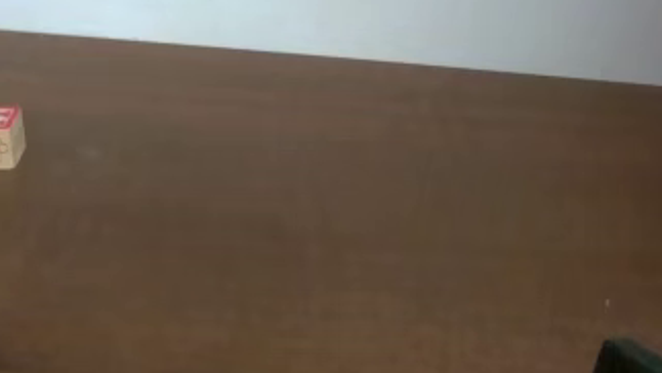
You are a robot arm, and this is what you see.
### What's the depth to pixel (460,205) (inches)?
Estimated at 17.6 inches.

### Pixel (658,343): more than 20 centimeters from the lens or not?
Yes.

